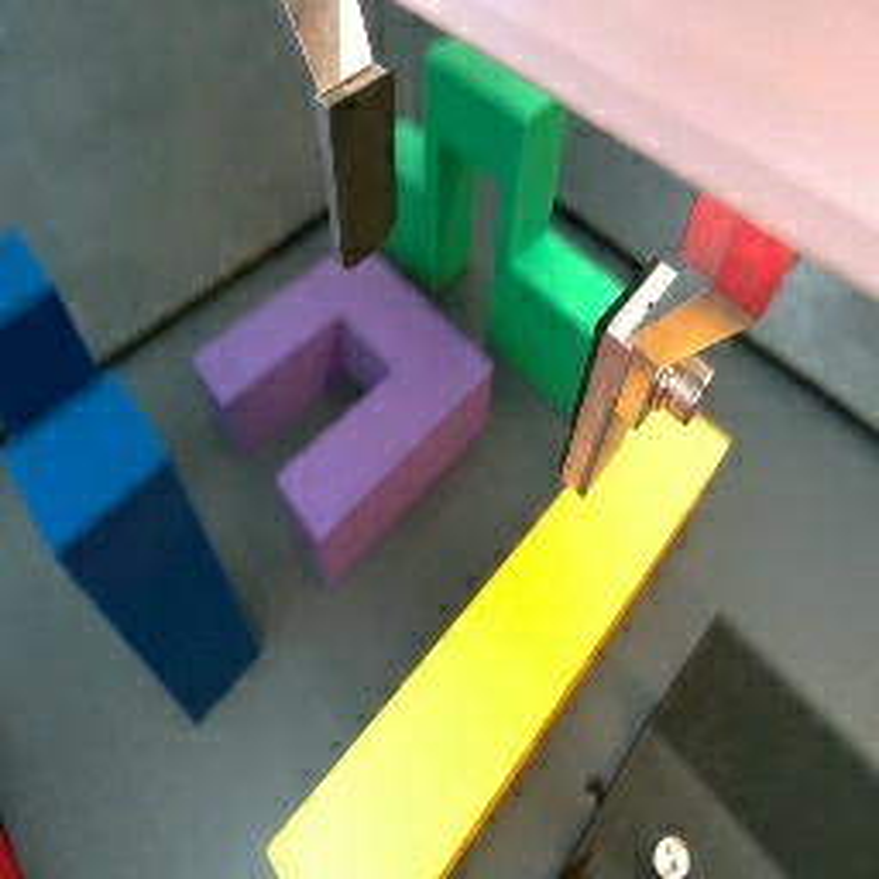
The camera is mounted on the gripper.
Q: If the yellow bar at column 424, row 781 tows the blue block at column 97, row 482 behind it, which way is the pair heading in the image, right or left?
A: right
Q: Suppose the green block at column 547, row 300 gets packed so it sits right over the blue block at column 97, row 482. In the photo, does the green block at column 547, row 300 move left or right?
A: left
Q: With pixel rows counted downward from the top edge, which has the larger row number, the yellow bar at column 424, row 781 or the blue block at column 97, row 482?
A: the yellow bar
